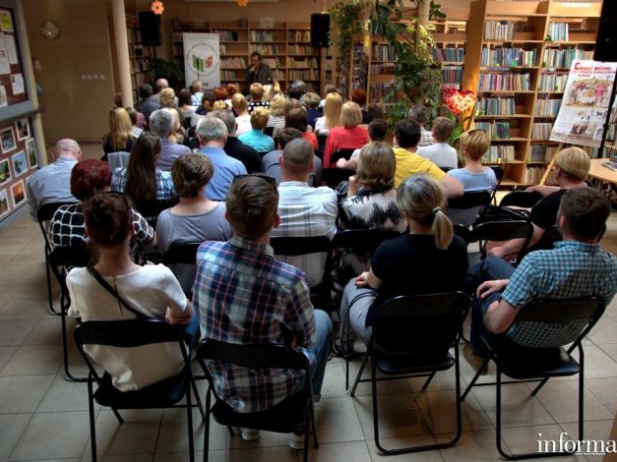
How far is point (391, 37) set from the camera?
599 centimetres

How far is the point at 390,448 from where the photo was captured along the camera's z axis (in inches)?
89.8

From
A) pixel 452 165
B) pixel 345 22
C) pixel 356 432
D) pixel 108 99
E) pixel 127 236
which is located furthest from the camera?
pixel 108 99

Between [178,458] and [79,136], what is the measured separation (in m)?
8.80

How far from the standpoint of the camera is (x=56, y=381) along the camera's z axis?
2719 millimetres

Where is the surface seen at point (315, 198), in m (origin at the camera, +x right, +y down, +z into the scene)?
(0.04, -0.19, 2.77)

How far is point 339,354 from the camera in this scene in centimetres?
295

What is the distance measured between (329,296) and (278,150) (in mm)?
1842

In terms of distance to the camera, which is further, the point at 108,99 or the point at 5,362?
the point at 108,99

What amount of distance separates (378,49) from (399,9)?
810 mm

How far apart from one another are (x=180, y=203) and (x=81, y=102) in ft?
26.1

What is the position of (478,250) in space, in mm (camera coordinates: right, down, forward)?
(1636, 184, 4539)

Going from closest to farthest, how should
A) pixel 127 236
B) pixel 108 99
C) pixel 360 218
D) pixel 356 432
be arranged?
pixel 127 236
pixel 356 432
pixel 360 218
pixel 108 99

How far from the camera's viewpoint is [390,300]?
1925 millimetres

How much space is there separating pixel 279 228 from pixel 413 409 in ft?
4.04

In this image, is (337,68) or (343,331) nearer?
(343,331)

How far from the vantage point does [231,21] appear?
38.1 ft

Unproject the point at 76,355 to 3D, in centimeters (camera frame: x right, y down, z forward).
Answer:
(-147, 79, 296)

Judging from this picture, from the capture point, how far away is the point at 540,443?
2.33 metres

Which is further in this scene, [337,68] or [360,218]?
[337,68]

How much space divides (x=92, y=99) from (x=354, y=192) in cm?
807

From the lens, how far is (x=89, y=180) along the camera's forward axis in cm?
256

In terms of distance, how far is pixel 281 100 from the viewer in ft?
19.0
